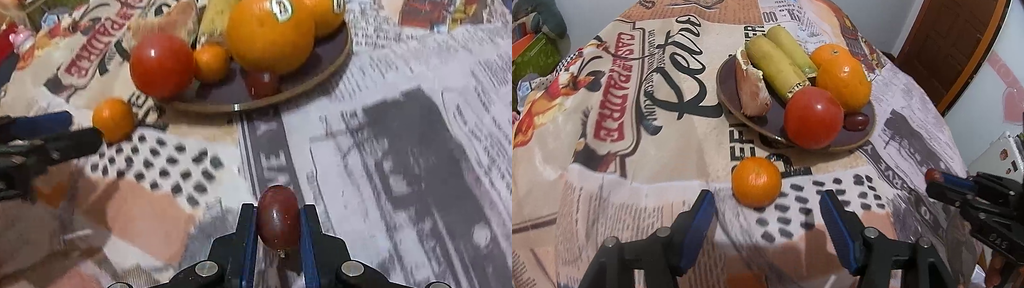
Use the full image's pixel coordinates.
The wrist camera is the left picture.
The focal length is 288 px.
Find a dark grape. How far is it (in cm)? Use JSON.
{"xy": [263, 82], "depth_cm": 19.5}
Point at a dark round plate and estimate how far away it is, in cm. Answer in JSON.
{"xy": [330, 65], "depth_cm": 20.9}
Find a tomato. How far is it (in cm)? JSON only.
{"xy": [162, 65], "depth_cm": 17.9}
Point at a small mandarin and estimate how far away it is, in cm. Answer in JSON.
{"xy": [211, 63], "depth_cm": 21.2}
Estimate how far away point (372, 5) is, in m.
0.28
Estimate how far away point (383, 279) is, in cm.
7.2
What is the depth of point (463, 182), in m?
0.15
